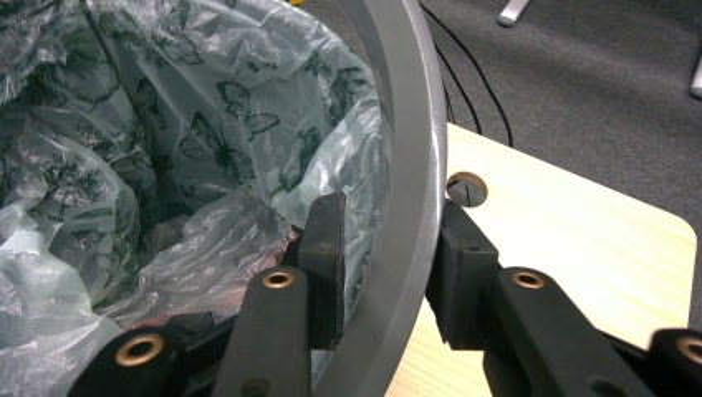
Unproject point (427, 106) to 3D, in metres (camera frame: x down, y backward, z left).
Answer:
(-0.023, -0.089, -0.019)

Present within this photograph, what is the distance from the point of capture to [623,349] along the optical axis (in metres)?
0.062

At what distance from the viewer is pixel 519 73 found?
1381 millimetres

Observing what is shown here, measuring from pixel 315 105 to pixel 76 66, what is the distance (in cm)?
12.8

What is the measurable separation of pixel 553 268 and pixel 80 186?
1.396 feet

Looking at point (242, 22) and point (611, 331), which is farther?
point (611, 331)

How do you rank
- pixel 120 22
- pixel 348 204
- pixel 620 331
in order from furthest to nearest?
pixel 620 331, pixel 120 22, pixel 348 204

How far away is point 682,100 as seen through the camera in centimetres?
131.4

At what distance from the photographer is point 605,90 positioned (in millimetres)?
1339

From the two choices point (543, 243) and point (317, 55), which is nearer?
point (317, 55)

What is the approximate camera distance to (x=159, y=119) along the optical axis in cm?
24.6

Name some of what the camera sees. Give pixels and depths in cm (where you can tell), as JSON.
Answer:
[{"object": "bag", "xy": [206, 124], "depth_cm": 25.3}, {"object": "ring", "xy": [409, 124]}]

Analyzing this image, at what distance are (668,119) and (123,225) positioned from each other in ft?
5.499

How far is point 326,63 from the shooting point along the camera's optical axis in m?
0.160

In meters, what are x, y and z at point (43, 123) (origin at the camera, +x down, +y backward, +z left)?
(-0.040, -0.192, 0.165)

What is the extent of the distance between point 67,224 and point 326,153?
0.157 metres

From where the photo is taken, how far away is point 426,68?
9.2cm

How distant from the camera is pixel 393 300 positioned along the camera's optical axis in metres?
0.079
